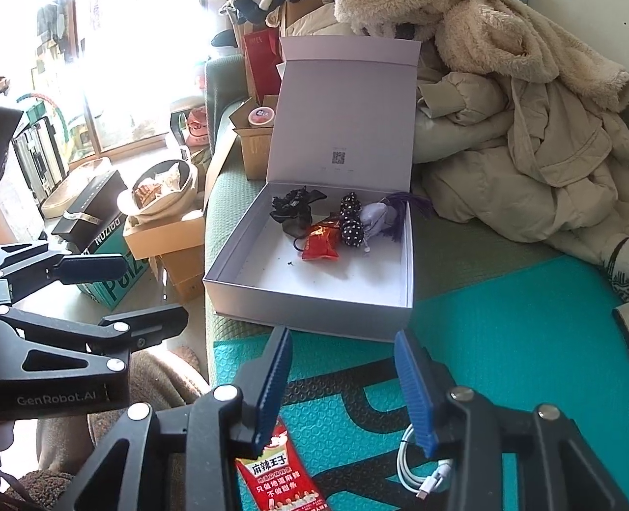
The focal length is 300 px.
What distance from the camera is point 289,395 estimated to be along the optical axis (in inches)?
10.82

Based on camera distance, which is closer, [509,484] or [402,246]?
[509,484]

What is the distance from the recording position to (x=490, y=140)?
43.1cm

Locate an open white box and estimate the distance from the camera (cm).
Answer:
(305, 308), 30.5 cm

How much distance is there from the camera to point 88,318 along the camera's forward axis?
34.26 inches

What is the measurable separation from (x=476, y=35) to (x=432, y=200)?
0.302m

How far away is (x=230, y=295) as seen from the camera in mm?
317

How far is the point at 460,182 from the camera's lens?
44.8 centimetres

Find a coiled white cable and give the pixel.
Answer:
(422, 470)

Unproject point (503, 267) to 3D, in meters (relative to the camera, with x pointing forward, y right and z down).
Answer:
(0.389, 0.284, 0.018)

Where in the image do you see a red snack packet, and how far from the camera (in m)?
(290,491), 0.197 m

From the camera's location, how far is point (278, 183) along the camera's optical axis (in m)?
0.472

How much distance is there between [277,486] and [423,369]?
0.683ft

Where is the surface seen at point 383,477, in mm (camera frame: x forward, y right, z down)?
(209, 56, 198)

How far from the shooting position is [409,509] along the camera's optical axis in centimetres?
18.2

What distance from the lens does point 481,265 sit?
0.397 m

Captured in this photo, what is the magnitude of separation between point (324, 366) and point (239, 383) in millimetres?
229

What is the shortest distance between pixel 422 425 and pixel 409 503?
21.0cm

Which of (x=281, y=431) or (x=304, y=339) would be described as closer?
(x=281, y=431)

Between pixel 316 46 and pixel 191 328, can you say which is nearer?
pixel 316 46
